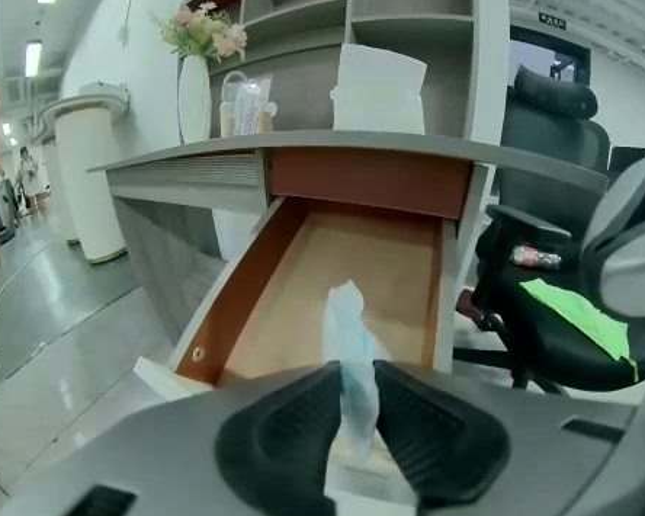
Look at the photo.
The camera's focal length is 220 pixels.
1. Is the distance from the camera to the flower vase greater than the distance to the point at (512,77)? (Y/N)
N
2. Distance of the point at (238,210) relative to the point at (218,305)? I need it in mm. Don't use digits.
one hundred thirty-seven millimetres
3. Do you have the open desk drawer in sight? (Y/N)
Y
